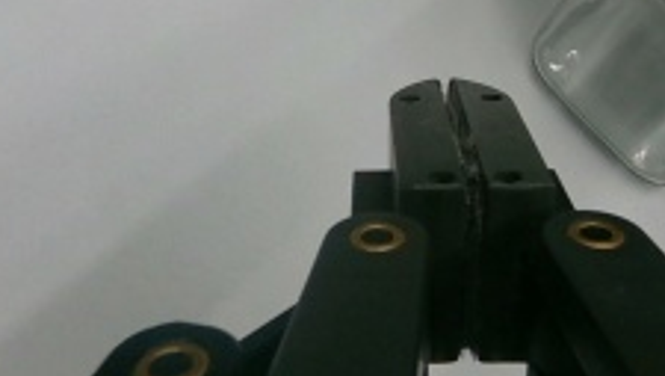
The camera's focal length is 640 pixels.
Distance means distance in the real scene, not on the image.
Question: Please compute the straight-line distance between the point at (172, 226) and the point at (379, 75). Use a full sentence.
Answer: In the real scene, the point at (172, 226) and the point at (379, 75) are separated by 8.0cm, point to point.

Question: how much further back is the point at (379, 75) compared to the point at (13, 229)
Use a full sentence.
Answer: The range offset of the point at (379, 75) beyond the point at (13, 229) is 3.6cm.

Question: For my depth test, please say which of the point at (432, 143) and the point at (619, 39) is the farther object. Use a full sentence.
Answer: Of the point at (432, 143) and the point at (619, 39), the one with the larger depth is the point at (619, 39).

